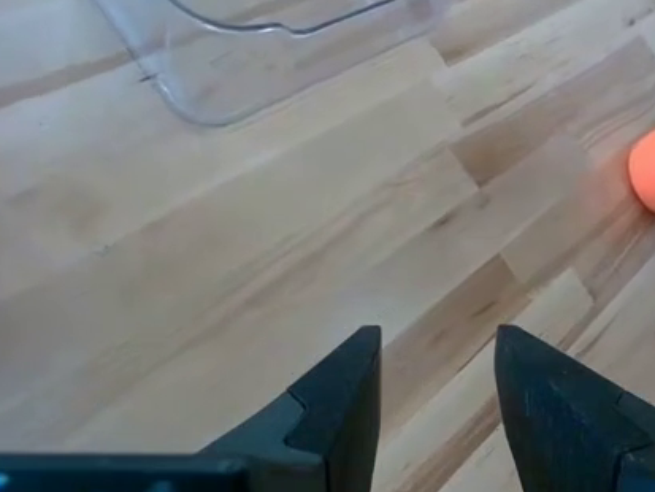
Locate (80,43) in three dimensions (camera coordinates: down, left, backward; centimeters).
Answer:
(-11.4, 13.8, -31.4)

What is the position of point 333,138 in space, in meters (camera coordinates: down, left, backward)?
(-0.071, -0.006, -0.345)

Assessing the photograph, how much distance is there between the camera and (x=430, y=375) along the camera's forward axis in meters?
0.318

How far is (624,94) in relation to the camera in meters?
0.451

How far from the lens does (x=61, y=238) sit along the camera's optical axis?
0.283 metres

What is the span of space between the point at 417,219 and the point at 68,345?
0.214 metres

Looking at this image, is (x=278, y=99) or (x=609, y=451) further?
(x=278, y=99)

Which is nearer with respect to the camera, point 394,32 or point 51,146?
point 51,146

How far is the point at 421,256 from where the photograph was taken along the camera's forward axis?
1.116ft

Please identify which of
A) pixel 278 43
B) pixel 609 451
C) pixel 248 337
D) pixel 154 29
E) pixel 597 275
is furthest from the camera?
pixel 597 275

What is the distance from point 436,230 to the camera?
349mm

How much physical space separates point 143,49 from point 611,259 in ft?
1.203

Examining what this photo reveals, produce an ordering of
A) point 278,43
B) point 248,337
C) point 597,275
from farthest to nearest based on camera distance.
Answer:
point 597,275 > point 278,43 > point 248,337

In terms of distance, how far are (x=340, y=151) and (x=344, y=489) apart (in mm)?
294

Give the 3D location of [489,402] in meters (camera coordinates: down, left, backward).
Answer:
(0.103, -0.107, -0.324)

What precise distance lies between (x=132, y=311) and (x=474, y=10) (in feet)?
1.146

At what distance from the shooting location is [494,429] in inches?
12.57

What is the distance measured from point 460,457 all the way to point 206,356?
165 mm

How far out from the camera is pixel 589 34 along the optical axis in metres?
0.458

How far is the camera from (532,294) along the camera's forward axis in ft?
1.174

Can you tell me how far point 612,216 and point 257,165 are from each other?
29.3cm

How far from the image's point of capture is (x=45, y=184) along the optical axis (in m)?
0.288

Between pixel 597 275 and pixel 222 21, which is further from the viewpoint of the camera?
pixel 597 275
